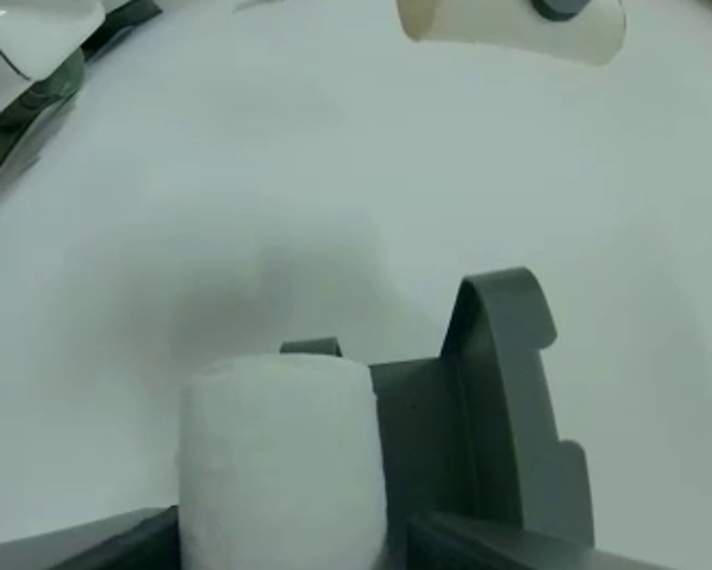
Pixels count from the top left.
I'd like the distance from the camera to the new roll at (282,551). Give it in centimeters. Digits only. 5.5
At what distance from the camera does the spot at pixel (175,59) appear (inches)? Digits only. 18.0
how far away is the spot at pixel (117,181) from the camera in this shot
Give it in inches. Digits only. 12.8
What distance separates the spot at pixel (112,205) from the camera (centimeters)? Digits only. 30.7
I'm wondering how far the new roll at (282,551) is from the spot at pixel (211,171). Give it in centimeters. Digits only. 33.3
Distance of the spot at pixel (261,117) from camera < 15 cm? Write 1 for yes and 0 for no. 0
